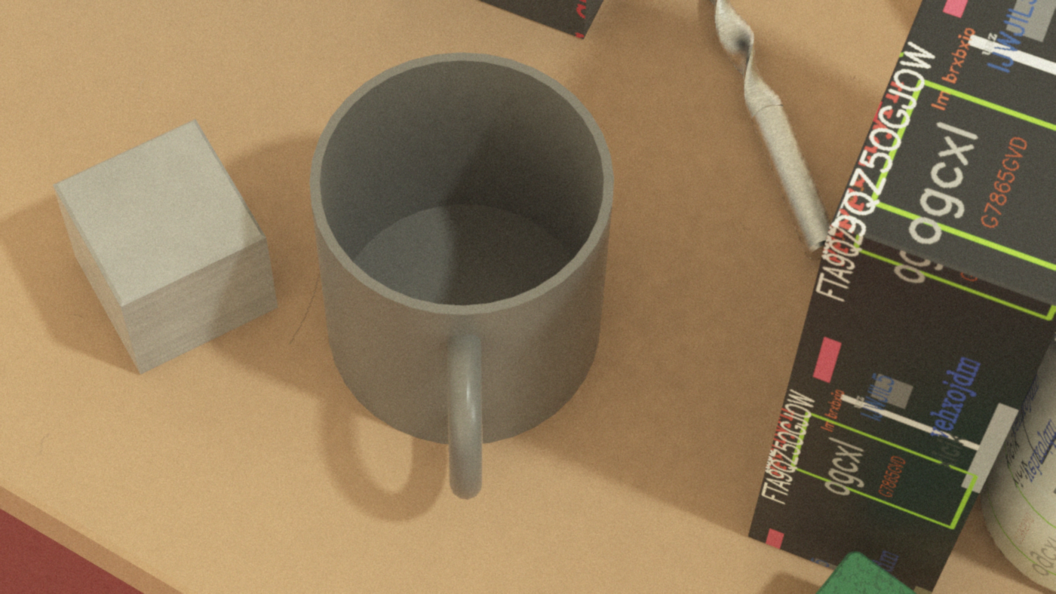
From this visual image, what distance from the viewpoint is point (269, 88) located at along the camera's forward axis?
82.8cm

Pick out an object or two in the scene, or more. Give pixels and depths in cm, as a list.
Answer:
- block [167,245]: 74.1 cm

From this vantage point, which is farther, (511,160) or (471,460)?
(511,160)

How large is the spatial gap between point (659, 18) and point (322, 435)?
199 millimetres

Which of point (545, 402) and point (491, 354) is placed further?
point (545, 402)

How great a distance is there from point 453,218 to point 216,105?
0.10 m

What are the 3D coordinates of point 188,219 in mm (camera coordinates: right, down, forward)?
(-106, -24, 746)

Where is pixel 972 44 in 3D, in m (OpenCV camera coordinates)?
(0.112, -0.064, 0.598)

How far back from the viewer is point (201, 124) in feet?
2.69

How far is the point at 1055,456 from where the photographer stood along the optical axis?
26.74 inches

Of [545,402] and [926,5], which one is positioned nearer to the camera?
[926,5]

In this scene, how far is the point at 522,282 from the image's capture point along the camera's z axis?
79.0cm

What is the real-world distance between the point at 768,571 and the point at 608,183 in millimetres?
138

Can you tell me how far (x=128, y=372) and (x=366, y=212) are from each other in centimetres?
9.4

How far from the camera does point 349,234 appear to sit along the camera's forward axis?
2.542 ft

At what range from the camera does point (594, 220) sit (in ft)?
2.45

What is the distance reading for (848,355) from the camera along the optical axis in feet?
2.05

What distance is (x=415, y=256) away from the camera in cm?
79.3
